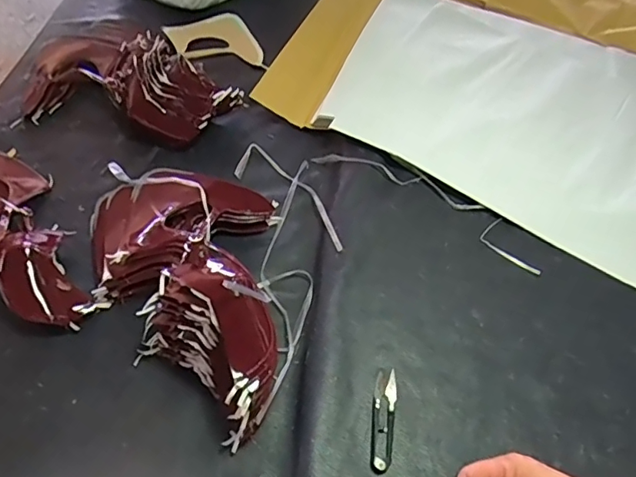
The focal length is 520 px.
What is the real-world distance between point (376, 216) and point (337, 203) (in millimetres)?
51

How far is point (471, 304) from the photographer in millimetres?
598

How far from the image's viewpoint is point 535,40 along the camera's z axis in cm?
83.7

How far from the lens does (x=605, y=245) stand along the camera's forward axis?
646 mm

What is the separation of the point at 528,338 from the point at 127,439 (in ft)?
1.443

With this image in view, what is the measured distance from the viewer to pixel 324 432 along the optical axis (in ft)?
1.636

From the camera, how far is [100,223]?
64.5 centimetres

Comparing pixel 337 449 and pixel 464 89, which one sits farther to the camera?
pixel 464 89

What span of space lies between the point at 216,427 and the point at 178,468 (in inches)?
2.02

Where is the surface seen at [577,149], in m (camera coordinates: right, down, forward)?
(0.353, -0.121, 0.708)

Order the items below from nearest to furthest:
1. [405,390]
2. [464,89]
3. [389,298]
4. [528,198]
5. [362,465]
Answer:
1. [362,465]
2. [405,390]
3. [389,298]
4. [528,198]
5. [464,89]

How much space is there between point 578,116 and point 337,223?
0.393 m

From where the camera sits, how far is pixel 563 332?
58.5 centimetres

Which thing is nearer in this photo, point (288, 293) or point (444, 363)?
point (444, 363)

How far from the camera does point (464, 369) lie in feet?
1.812

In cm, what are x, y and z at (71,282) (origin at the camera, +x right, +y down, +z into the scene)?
(-29.2, 5.2, 61.9)

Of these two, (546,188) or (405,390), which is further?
(546,188)

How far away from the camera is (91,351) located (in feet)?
1.892

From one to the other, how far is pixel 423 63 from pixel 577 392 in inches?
19.58

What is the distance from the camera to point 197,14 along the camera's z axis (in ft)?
3.170

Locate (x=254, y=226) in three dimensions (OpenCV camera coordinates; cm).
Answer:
(-8.2, -1.6, 67.0)

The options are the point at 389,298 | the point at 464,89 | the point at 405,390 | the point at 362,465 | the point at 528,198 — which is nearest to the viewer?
the point at 362,465

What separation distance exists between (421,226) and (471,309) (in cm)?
12.1
